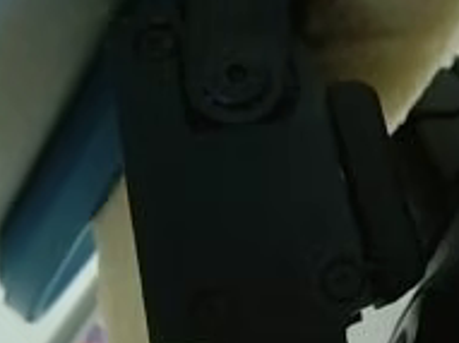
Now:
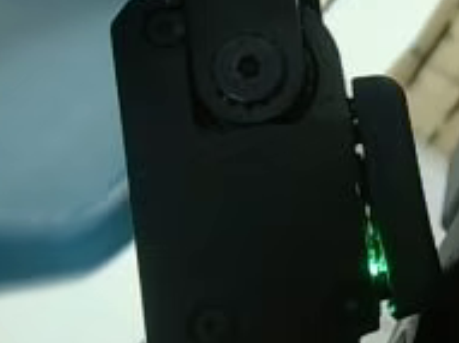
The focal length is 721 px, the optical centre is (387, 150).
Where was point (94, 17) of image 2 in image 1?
hidden
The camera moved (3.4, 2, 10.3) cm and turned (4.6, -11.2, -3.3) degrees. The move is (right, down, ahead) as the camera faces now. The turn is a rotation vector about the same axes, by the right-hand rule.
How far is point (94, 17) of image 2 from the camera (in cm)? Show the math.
Match in image 1: hidden, so can't triangulate
Depth by eye: about 14.3 cm
